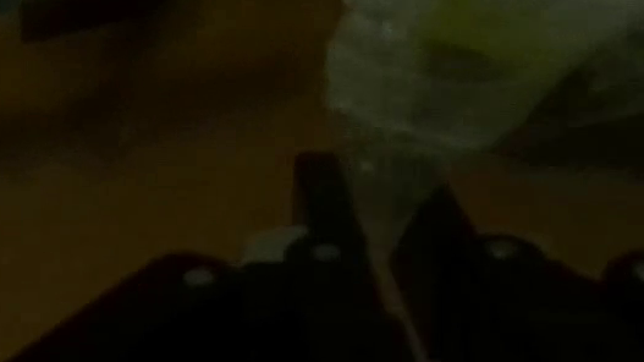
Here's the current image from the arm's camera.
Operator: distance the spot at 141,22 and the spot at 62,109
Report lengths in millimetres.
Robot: 92
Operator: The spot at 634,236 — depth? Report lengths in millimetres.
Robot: 406
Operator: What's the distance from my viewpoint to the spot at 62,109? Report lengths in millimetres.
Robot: 568
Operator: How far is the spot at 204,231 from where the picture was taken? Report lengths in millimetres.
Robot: 466
